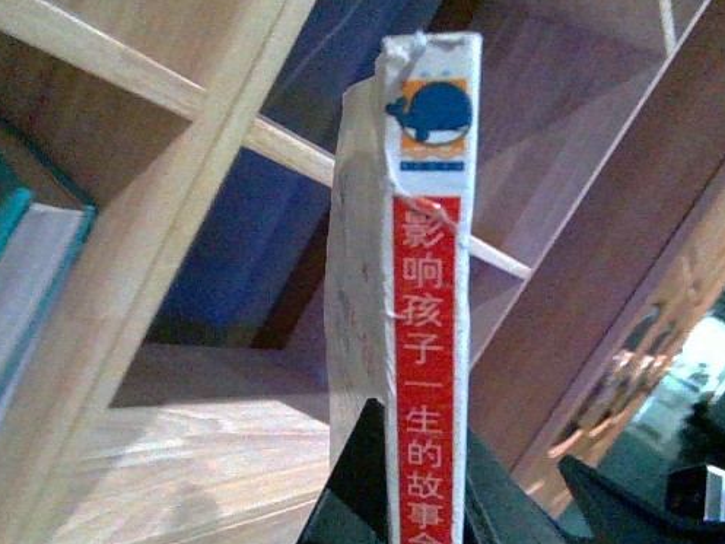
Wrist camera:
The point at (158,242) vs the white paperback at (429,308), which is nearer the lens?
white paperback at (429,308)
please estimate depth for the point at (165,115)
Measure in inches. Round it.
12
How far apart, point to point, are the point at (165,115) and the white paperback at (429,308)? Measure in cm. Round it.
27
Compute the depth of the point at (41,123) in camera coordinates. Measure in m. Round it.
0.37
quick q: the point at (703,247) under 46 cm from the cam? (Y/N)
N.
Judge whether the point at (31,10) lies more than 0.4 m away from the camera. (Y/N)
N.
